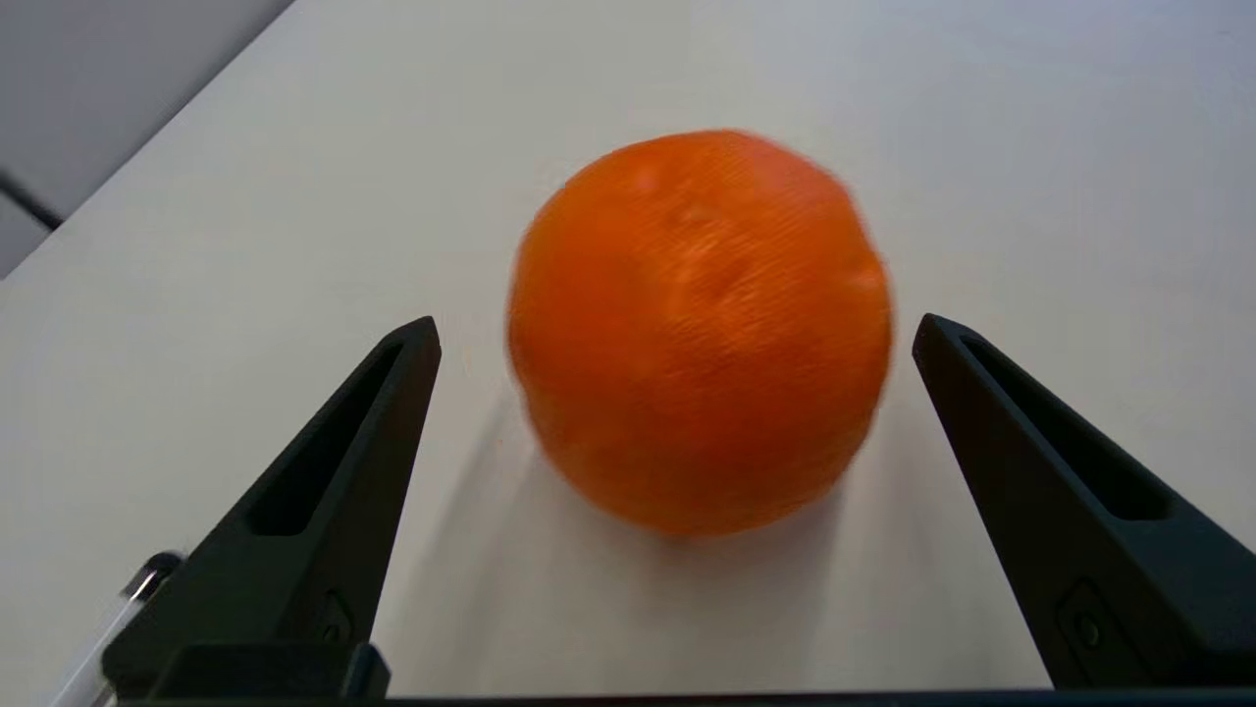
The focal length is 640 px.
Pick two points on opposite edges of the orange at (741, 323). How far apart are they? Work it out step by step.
Physical span ~ 6.4 cm
Opposite edges: (518, 379), (888, 287)
Span in the image = sqrt((888 - 518)**2 + (379 - 287)**2) = 381 px
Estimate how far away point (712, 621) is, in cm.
13.7
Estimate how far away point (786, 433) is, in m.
0.097
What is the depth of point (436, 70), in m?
0.237
